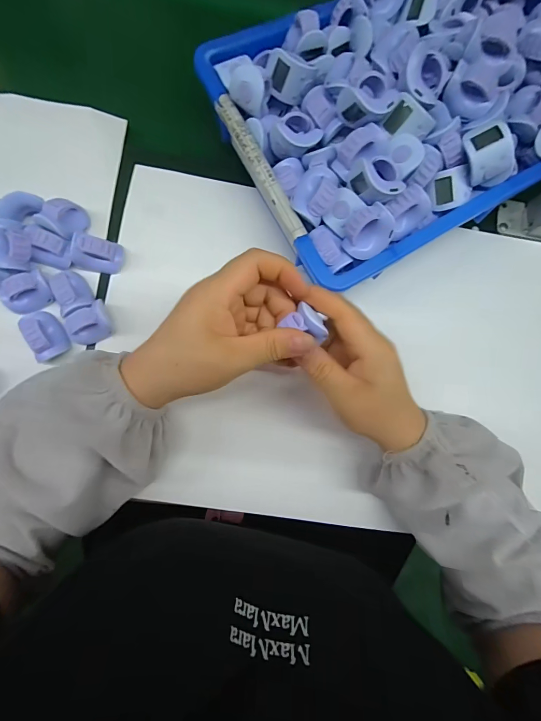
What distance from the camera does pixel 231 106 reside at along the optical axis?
28.2 centimetres

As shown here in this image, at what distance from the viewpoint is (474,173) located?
0.890ft

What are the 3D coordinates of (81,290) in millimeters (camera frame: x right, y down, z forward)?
(-168, -62, 299)

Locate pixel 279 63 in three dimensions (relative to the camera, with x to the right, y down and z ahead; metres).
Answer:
(0.007, -0.238, 0.271)

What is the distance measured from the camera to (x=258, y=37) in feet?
0.963

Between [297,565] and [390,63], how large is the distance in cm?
44.1

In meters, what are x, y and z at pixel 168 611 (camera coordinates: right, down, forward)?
(-0.085, 0.209, 0.281)

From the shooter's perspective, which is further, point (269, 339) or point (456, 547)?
point (456, 547)

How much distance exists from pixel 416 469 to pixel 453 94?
29.6 centimetres

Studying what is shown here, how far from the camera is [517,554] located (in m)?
0.243

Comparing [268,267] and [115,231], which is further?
[115,231]

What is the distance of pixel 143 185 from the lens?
1.094 feet

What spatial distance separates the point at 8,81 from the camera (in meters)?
1.281

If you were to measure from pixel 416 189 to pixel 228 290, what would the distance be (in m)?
0.177

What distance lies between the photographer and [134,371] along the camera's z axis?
215mm

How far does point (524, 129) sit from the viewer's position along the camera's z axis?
0.935ft

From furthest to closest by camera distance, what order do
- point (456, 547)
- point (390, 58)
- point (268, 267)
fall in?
1. point (390, 58)
2. point (456, 547)
3. point (268, 267)

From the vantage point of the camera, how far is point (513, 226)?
0.361m

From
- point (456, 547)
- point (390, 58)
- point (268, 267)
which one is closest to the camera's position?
point (268, 267)

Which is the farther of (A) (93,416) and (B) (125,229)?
(B) (125,229)

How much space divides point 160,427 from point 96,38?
1948 millimetres

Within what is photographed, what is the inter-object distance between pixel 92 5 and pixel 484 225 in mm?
1859

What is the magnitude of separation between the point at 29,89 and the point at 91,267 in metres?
1.632
